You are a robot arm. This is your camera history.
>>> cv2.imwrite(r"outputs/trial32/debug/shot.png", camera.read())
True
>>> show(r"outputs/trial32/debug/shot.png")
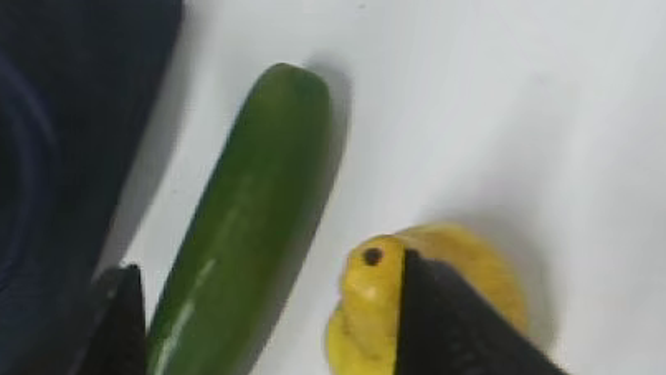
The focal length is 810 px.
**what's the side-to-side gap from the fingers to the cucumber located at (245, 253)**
Left 0.8 centimetres.

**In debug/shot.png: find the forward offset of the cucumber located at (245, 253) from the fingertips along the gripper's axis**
Around 18.5 centimetres.

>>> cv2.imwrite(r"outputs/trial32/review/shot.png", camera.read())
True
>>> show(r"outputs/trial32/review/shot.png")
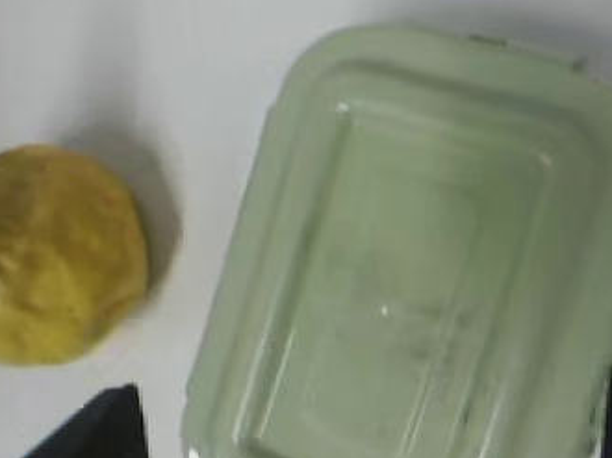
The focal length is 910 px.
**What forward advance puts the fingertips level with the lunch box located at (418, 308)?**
Around 9.2 centimetres.

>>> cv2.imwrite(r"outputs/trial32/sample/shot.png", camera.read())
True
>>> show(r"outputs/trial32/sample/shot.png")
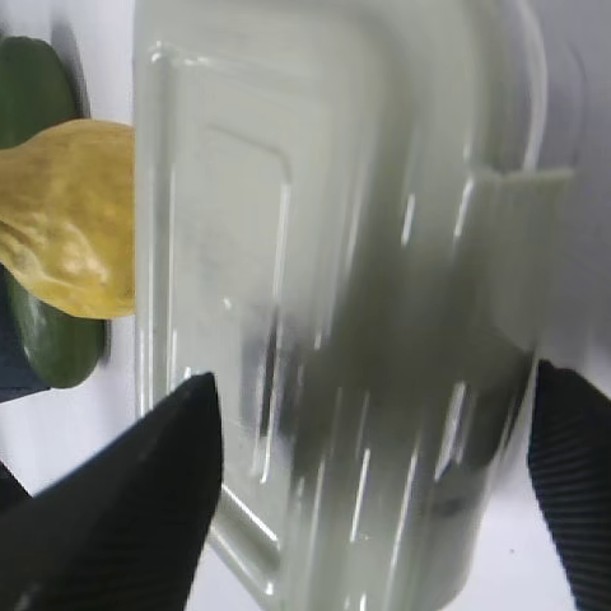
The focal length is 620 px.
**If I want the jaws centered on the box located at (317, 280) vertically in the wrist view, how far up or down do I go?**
Up 3.0 centimetres.

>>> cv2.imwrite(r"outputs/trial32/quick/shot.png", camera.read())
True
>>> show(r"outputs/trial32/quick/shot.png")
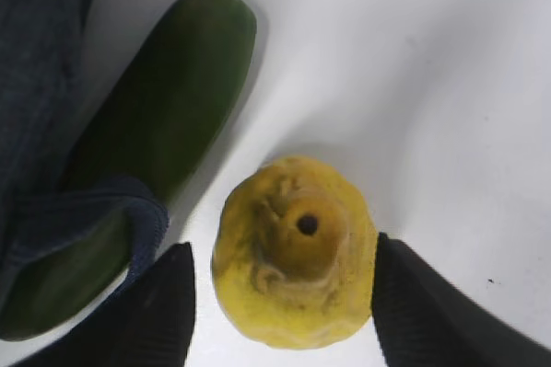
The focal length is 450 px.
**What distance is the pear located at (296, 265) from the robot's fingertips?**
Around 2.1 centimetres.

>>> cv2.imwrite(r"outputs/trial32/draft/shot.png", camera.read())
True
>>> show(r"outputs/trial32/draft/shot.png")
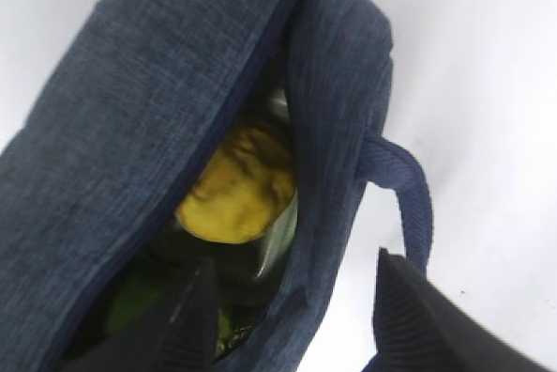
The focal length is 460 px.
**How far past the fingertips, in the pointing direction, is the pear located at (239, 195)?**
Around 9.4 centimetres.

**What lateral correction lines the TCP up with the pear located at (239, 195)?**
Left 2.5 centimetres.

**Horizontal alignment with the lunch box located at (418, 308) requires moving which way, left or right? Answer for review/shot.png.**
Right.

